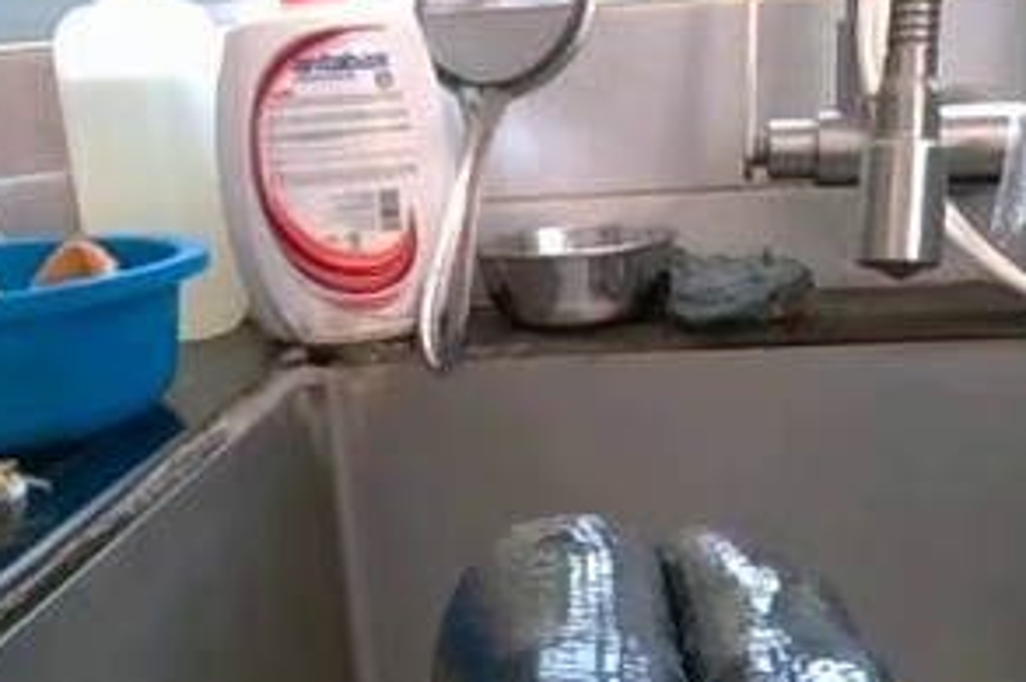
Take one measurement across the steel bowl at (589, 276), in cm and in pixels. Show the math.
Physical size ≈ 7.8 cm
Edge pixels: (481, 276), (667, 276)
Size in pixels = 667 - 481 = 186 px
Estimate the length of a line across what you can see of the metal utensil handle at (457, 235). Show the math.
Physical size ≈ 11.6 cm
Edge pixels: (433, 364), (484, 93)
Size in pixels = √((484 - 433)² + (364 - 93)²) = 276 px
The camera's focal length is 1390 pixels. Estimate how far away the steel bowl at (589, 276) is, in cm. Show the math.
Distance = focal length · physical size / size in pixels = 1390 · 7.8 / 186 = 58.3 cm
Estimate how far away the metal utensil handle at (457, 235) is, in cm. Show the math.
Distance = focal length · physical size / size in pixels = 1390 · 11.6 / 276 = 58.4 cm
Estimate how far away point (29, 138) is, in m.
0.63
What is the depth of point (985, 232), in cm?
52.7
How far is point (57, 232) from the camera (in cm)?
61.4
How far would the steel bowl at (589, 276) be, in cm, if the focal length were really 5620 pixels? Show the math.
Distance = focal length · physical size / size in pixels = 5620 · 7.8 / 186 = 235.7 cm
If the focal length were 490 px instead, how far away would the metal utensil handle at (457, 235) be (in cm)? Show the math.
Distance = focal length · physical size / size in pixels = 490 · 11.6 / 276 = 20.6 cm
